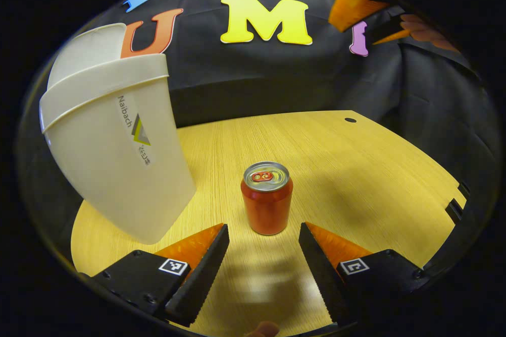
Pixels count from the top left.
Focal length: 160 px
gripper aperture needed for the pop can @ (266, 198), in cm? ~5.2 cm
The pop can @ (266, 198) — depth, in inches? ~6.2 in
